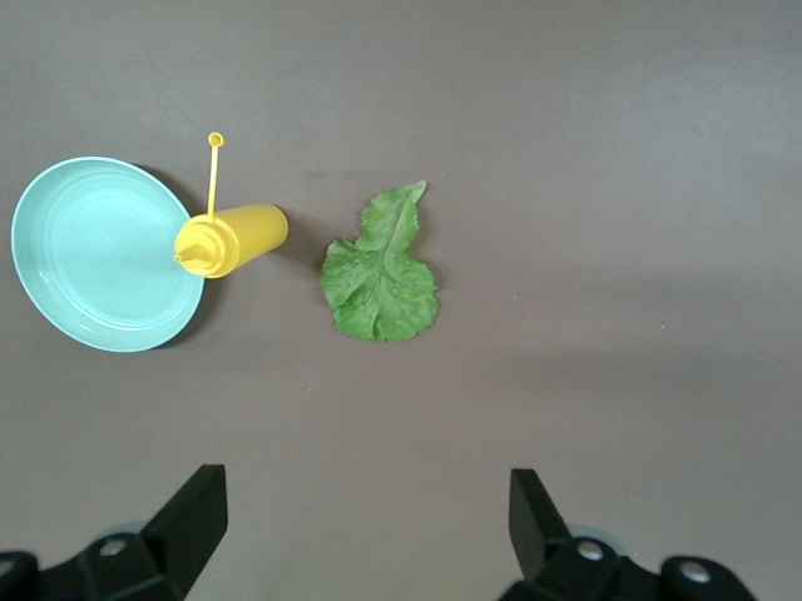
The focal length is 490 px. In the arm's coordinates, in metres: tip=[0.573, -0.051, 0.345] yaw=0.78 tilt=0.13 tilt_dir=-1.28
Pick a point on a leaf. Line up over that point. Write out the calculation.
Leaf: pixel (380, 291)
Going straight down, the gripper lands at: (409, 287)
Offset right in the image ≈ -0.030 m
Offset up in the image ≈ -0.006 m
Image right, in the arm's axes = (cos(yaw), sin(yaw)) = (cos(0.78), sin(0.78)) = (0.711, 0.703)
Image up, in the arm's axes = (-sin(yaw), cos(yaw)) = (-0.703, 0.711)
Move = offset right * image right + offset up * image up = -0.030 * (0.711, 0.703) + (-0.006) * (-0.703, 0.711) = (-0.017, -0.025) m
Target = tip + move = (0.573, -0.051) + (-0.017, -0.025) = (0.556, -0.076) m
Length of the move = sqrt((-0.017)^2 + (-0.025)^2) = 0.030 m
Lined up already (within 0.02 m)? 0.030 >= 0.02, so no
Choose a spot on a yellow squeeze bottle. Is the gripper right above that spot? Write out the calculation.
Yellow squeeze bottle: pixel (216, 243)
Going straight down, the gripper lands at: (409, 287)
Offset right in the image ≈ -0.133 m
Offset up in the image ≈ 0.060 m
Image right, in the arm's axes = (cos(yaw), sin(yaw)) = (cos(0.78), sin(0.78)) = (0.711, 0.703)
Image up, in the arm's axes = (-sin(yaw), cos(yaw)) = (-0.703, 0.711)
Move = offset right * image right + offset up * image up = -0.133 * (0.711, 0.703) + 0.060 * (-0.703, 0.711) = (-0.137, -0.051) m
Target = tip + move = (0.573, -0.051) + (-0.137, -0.051) = (0.436, -0.102) m
Length of the move = sqrt((-0.137)^2 + (-0.051)^2) = 0.146 m
Lined up (within 0.02 m)? 0.146 >= 0.02, so no
